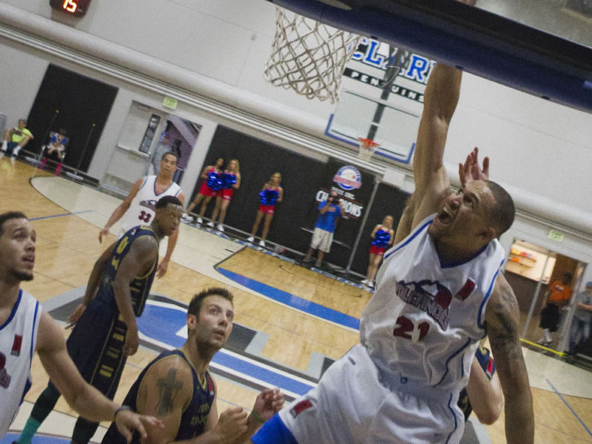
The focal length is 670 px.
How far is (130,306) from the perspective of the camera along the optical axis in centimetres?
423

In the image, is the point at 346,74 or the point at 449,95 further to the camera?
the point at 346,74

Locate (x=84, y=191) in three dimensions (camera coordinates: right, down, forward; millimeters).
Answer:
(-4897, -718, 15750)

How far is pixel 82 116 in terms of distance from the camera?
59.4ft

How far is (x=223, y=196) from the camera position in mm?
16922

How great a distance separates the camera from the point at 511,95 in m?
16.7

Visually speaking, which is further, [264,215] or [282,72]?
[264,215]

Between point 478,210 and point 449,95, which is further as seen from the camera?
point 449,95

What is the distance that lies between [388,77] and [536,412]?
6.06 metres

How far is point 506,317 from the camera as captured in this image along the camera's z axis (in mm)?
2174

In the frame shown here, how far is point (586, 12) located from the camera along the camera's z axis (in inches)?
98.7

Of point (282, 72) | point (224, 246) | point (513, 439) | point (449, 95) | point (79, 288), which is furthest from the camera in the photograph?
point (224, 246)

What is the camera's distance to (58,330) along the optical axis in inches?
109

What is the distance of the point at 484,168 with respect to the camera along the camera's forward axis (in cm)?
246

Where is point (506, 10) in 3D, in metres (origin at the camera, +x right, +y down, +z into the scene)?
(0.77, -0.78, 2.40)

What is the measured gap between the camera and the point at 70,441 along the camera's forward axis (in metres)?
4.29

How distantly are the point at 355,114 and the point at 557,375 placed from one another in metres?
6.74

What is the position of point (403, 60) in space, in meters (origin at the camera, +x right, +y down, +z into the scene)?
(1.69, -2.53, 10.32)

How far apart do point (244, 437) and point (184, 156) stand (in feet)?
50.1

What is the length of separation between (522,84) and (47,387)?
127 inches

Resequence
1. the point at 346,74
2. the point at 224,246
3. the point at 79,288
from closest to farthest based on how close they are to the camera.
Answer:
the point at 79,288
the point at 346,74
the point at 224,246

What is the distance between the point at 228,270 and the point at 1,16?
36.0 feet

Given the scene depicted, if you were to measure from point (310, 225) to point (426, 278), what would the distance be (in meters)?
14.8
